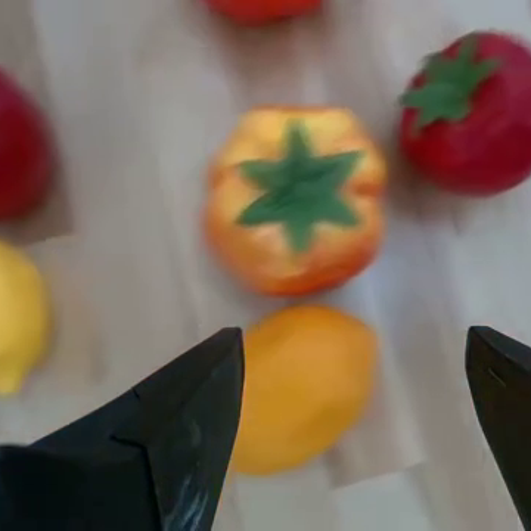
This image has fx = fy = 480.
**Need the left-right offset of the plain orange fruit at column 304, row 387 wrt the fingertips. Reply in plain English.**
Laterally, the plain orange fruit at column 304, row 387 lies away from the gripper tips by 1.4 centimeters left.

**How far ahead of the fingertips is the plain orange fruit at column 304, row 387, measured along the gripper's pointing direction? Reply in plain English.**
In the gripper's forward direction, the gap from the tips to the plain orange fruit at column 304, row 387 measures 5.8 centimeters.

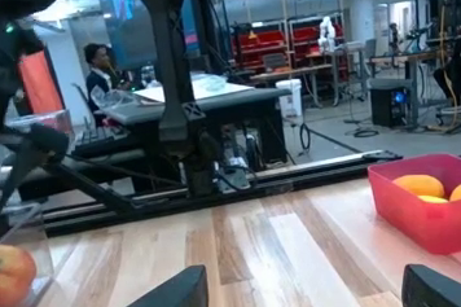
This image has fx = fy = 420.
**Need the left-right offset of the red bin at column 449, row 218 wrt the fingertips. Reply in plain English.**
Laterally, the red bin at column 449, row 218 lies away from the gripper tips by 18.7 centimeters right.

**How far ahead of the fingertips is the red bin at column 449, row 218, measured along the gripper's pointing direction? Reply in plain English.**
In the gripper's forward direction, the gap from the tips to the red bin at column 449, row 218 measures 33.6 centimeters.

